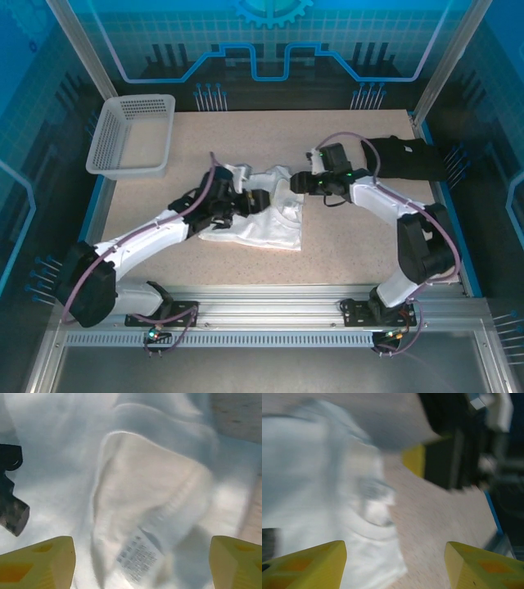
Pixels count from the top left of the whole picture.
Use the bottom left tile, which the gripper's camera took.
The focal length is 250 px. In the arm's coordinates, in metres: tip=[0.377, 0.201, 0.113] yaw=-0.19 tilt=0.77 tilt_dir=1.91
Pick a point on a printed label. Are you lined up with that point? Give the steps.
Printed label: pixel (138, 553)
Where the gripper would land if it went straight down: (198, 526)
Error right in the image ≈ -0.036 m
Error up in the image ≈ -0.016 m
Image right, in the arm's axes = (cos(yaw), sin(yaw)) = (cos(-0.19), sin(-0.19)) = (0.982, -0.189)
Image up, in the arm's axes = (-sin(yaw), cos(yaw)) = (0.189, 0.982)
Move = error right × image right + error up × image up = -0.036 × (0.982, -0.189) + (-0.016) × (0.189, 0.982) = (-0.038, -0.009) m
Goal = tip + move = (0.377, 0.201) + (-0.038, -0.009) = (0.339, 0.192) m
Distance to move = √((-0.038)² + (-0.009)²) = 0.039 m
Lined up (within 0.02 m)? 0.039 ≥ 0.02, so no
